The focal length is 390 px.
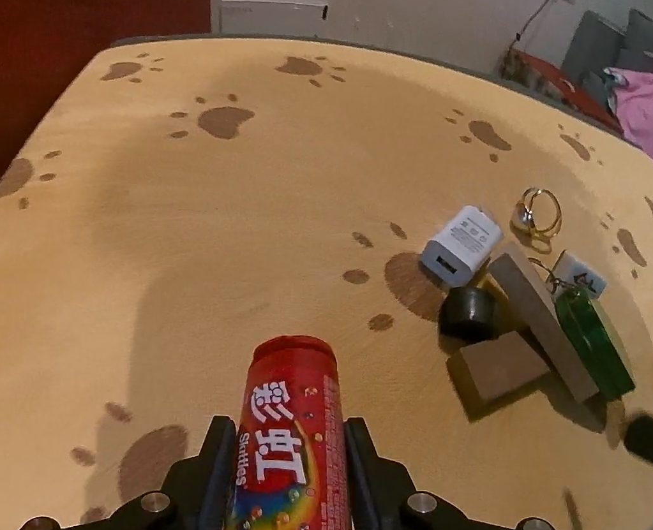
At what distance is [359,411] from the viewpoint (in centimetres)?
15.9

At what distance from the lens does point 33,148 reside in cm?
23.0

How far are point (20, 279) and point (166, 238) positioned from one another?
3.42 inches

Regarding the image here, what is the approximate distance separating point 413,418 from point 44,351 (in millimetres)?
174

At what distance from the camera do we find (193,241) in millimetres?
196

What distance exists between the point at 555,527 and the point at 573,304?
11.0 cm

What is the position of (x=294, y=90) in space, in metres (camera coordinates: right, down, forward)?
(-0.023, -0.145, 0.302)

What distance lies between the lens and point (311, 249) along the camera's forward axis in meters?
0.205

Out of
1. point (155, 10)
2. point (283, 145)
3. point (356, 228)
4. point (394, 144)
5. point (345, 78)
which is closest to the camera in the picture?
point (356, 228)

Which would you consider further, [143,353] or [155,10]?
[155,10]

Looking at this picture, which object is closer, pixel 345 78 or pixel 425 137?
pixel 425 137

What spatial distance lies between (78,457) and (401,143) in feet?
0.908

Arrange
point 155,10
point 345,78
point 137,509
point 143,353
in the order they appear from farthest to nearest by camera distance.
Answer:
point 155,10 > point 345,78 > point 143,353 > point 137,509

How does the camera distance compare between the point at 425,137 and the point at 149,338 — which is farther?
the point at 425,137

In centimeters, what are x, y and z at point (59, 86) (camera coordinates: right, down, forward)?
(-24.8, -18.7, 28.9)

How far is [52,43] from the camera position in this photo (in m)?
0.263

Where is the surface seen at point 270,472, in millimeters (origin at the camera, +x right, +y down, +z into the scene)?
(-13, 49, 84)

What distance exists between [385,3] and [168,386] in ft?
5.357

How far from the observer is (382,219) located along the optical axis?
227 millimetres

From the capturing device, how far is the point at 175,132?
9.85 inches

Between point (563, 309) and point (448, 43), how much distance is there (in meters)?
1.637

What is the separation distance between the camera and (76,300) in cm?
16.4

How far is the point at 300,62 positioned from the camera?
338 mm
